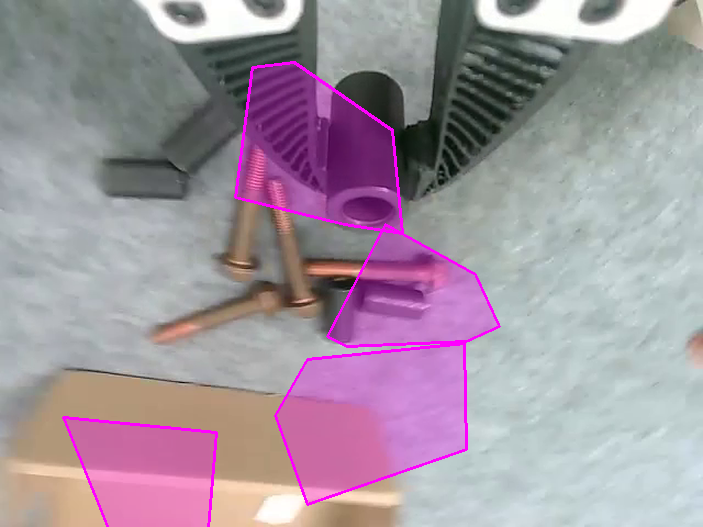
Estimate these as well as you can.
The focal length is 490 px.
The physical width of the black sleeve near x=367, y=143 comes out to 0.7 inches.
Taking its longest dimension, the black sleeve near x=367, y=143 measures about 1.7 inches.
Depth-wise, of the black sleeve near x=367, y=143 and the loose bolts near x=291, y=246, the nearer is the black sleeve.
